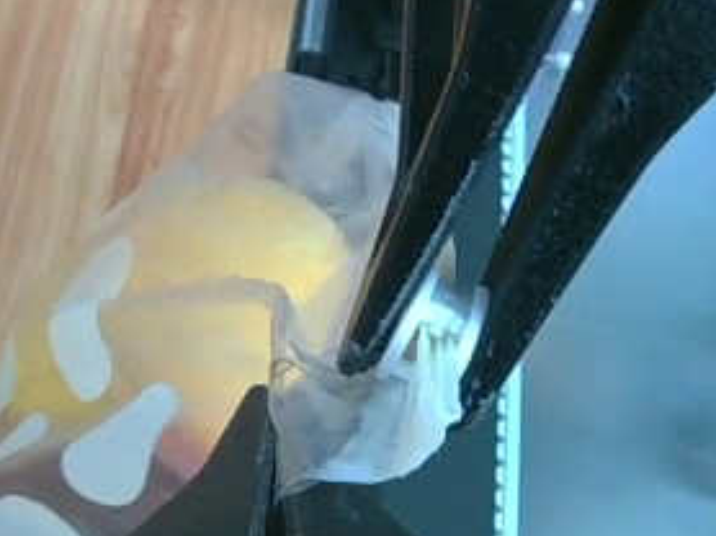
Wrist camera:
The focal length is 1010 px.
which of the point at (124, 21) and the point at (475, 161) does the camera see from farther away point at (124, 21)
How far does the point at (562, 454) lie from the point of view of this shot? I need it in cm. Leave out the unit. 47.9
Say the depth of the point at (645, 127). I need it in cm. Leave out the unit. 10.6
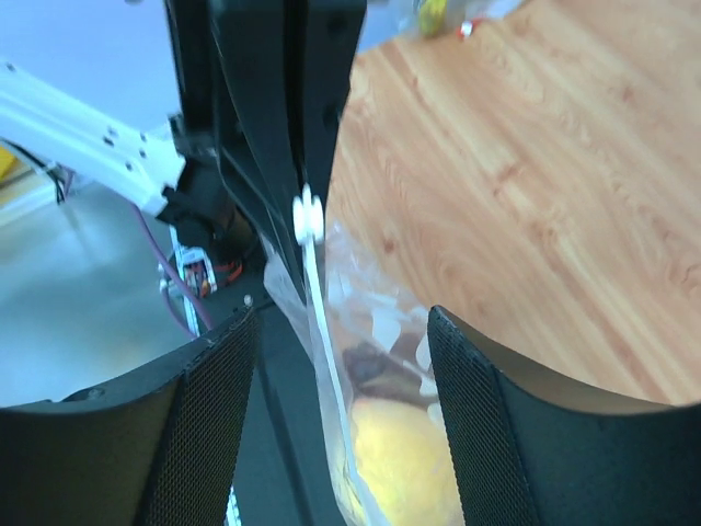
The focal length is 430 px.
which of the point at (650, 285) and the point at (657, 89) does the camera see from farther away point at (657, 89)
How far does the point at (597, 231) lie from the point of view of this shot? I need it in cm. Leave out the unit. 44.7
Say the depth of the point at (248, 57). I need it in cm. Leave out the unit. 13.4
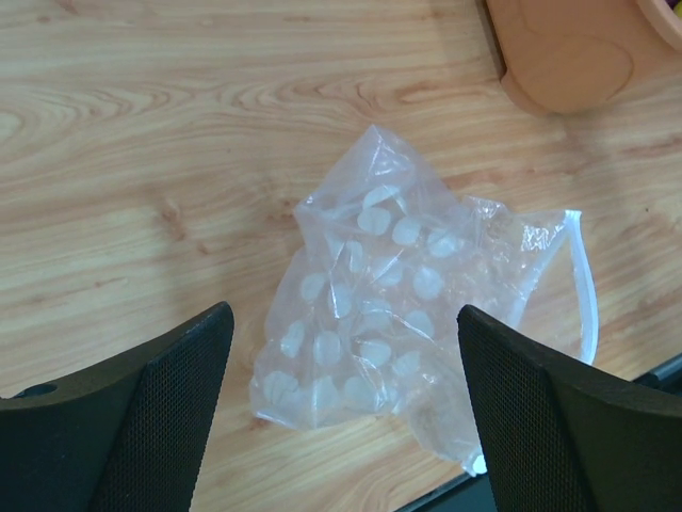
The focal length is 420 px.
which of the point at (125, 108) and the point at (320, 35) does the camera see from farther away point at (320, 35)
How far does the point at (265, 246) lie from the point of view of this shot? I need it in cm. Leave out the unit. 33.9
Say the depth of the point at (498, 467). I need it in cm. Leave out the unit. 10.9
